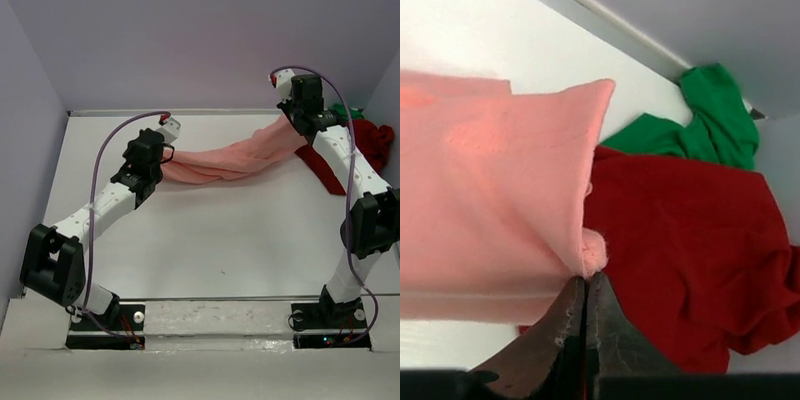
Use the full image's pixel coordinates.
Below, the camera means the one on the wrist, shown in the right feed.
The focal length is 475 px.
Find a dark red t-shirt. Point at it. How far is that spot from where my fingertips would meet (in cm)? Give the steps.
Where the fingertips would meet: pixel (590, 284), depth ≈ 14.9 cm
Dark red t-shirt: pixel (701, 257), depth ≈ 44.0 cm
Forward = object depth - fingertip depth = 44.0 - 14.9 = 29.1 cm
Right of the fingertips ≈ 9.2 cm
Down from the fingertips ≈ 1.3 cm
Total distance = sqrt(forward^2 + right^2 + down^2) = sqrt(29.1^2 + 9.2^2 + 1.3^2) = 30.5 cm
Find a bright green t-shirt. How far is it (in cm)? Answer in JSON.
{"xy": [707, 124], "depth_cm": 49.9}
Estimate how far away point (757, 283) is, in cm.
44.8
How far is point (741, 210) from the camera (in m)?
0.459
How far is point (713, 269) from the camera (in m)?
0.447
